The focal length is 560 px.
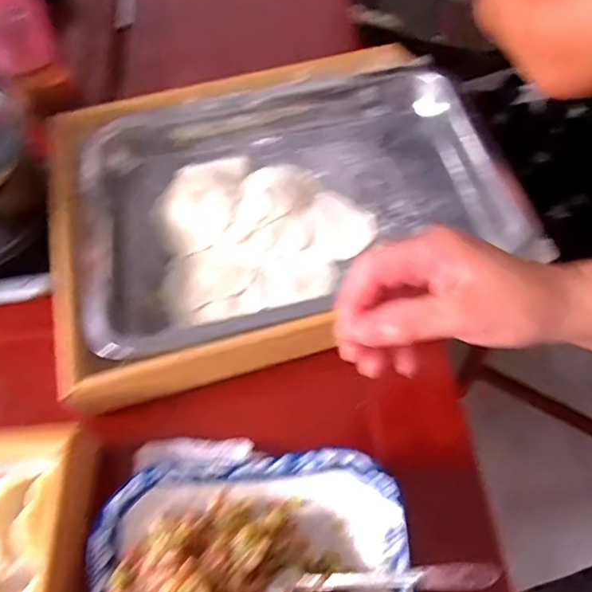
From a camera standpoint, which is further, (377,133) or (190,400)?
(377,133)

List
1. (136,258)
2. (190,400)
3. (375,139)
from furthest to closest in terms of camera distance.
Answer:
1. (375,139)
2. (136,258)
3. (190,400)

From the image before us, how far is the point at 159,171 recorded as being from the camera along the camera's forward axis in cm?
53.3

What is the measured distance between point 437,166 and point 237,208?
0.19 meters

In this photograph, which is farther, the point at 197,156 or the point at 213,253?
the point at 197,156

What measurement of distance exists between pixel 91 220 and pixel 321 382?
0.24 metres

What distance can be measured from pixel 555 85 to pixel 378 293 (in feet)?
1.21

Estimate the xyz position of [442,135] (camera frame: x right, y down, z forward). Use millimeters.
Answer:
(137, -149, 520)

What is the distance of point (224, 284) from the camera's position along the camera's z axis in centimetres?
46.4

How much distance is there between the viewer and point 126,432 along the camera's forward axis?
39.4cm

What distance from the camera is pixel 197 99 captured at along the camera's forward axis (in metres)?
0.55

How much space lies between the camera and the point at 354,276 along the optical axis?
0.31m

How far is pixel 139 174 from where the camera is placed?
529 millimetres

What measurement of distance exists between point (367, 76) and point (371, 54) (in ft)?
0.08

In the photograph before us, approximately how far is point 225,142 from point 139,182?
0.297ft

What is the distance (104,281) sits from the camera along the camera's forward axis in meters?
0.44

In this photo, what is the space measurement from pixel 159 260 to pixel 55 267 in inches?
3.16

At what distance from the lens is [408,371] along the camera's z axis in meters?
0.34

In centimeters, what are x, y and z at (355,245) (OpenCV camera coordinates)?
(5.1, -4.3, 47.5)

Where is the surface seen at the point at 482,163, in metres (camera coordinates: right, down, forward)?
(0.162, -0.115, 0.482)

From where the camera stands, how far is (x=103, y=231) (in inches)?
18.86

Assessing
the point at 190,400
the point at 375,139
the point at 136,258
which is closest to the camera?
the point at 190,400

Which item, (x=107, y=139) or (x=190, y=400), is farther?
(x=107, y=139)
